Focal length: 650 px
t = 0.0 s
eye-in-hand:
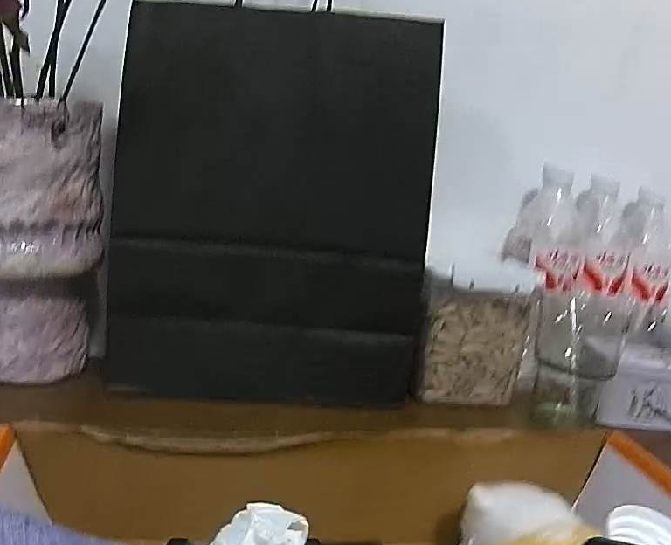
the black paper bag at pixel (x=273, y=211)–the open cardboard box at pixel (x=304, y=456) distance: 0.253 m
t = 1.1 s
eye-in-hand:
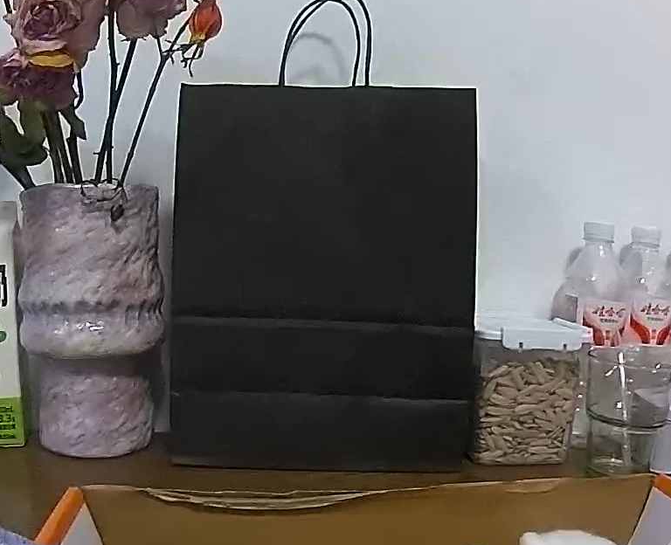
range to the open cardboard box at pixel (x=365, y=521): 0.319 m
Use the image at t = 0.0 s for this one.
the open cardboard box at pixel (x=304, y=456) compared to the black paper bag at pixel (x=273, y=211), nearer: the open cardboard box
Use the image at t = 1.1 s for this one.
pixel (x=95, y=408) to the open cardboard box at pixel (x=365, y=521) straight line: 0.314 m
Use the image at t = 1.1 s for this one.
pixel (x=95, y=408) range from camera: 0.535 m
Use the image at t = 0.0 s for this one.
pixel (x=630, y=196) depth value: 0.682 m
